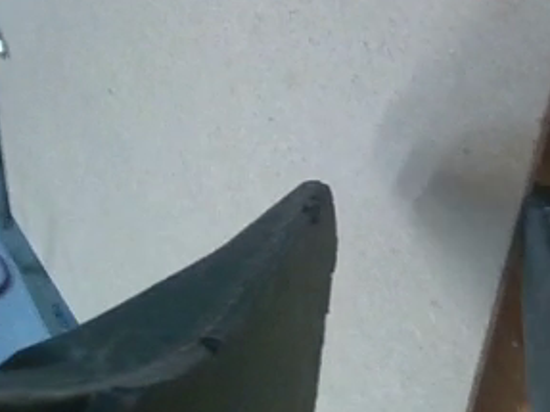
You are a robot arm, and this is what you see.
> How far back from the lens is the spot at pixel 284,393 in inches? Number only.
3.9
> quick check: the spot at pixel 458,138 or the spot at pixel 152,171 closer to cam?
spot at pixel 458,138
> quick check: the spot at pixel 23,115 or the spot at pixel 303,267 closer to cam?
spot at pixel 303,267
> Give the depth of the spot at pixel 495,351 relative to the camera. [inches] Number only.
7.3
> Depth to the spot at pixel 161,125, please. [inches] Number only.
10.4
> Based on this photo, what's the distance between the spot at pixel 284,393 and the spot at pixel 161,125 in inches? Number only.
6.9
